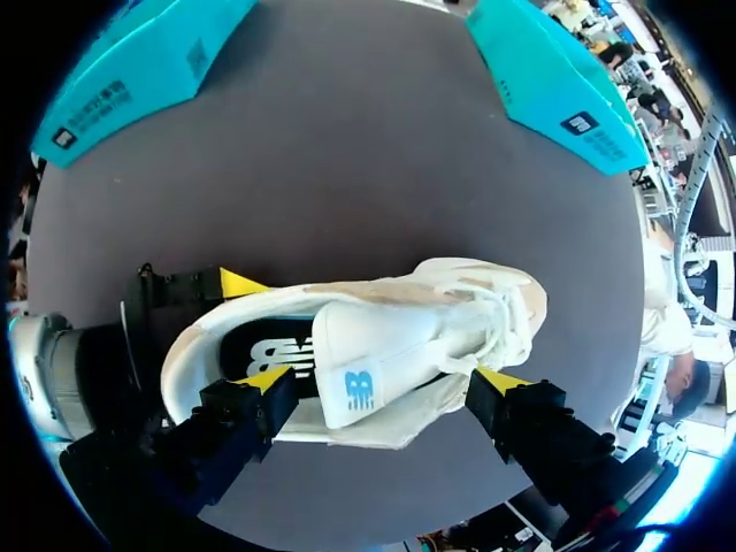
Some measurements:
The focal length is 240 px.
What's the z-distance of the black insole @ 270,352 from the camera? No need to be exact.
Approximately 6 inches
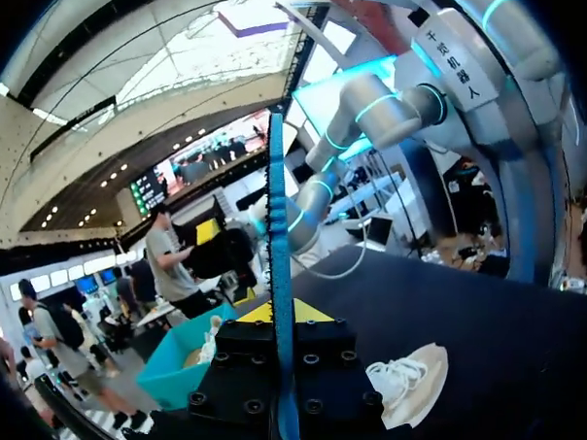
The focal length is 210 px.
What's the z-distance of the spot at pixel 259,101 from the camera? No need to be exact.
Approximately 220 inches
